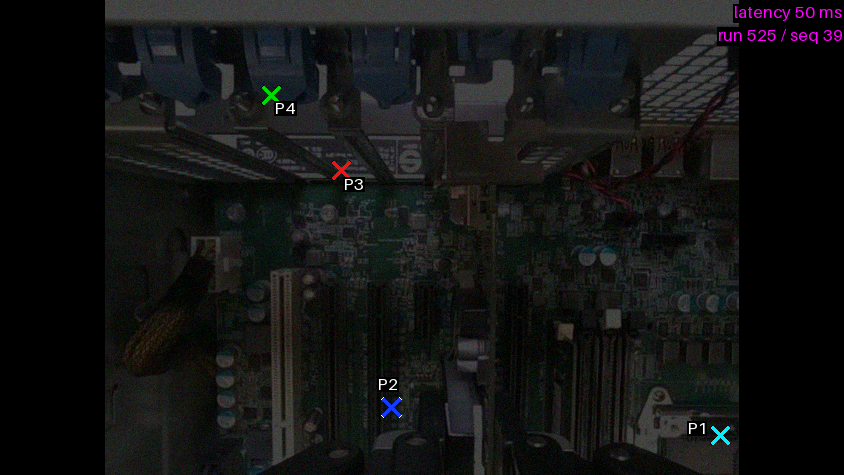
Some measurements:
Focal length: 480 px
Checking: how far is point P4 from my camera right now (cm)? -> From the viewpoint of this photo, point P4 is 9.7 cm away.
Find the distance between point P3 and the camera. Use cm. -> The range from the camera to point P3 is 18.2 cm.
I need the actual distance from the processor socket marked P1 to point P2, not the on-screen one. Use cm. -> The estimated distance from point P2 to the processor socket marked P1 is 15.1 cm.
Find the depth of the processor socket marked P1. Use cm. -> From the viewpoint of this photo, the processor socket marked P1 is 20.8 cm away.
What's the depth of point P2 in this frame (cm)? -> The depth of point P2 is 21.4 cm.
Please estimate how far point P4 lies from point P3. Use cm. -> The Euclidean distance from point P4 to point P3 measures 8.5 cm.
